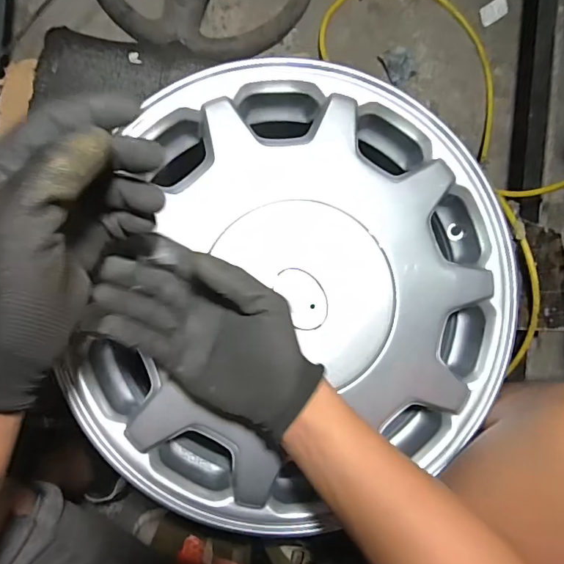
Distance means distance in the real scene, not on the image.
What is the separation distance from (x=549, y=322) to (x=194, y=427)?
55.9 centimetres

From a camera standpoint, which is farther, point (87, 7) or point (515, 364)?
point (87, 7)

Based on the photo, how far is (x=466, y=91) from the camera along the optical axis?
90.2 centimetres

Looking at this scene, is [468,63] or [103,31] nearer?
[103,31]

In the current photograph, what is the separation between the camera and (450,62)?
90.3 cm

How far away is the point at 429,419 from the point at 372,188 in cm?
24.1

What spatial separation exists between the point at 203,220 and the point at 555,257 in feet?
1.833

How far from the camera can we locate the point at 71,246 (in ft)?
0.860

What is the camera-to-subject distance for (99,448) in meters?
0.386

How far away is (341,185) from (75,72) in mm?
411

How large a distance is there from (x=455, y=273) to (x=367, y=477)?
0.219 meters

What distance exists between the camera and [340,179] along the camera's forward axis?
1.374 feet

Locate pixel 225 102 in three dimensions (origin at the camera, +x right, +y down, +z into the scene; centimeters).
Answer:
(-5.0, -15.9, 41.7)

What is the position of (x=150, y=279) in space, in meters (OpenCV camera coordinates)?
(-0.097, -0.001, 0.335)

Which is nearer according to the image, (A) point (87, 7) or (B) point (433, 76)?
(A) point (87, 7)

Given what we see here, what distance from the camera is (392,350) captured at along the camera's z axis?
41.8 centimetres

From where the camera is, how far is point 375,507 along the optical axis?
0.296 metres

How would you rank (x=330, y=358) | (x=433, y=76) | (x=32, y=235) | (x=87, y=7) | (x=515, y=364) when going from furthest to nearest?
(x=433, y=76) → (x=87, y=7) → (x=515, y=364) → (x=330, y=358) → (x=32, y=235)

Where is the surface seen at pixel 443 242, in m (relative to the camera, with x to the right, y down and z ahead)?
(0.171, -0.041, 0.484)

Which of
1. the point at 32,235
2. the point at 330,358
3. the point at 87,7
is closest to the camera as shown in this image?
the point at 32,235

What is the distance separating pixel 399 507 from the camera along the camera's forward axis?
0.291m

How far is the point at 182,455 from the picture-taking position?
0.433 m

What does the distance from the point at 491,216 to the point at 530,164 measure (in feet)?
1.280
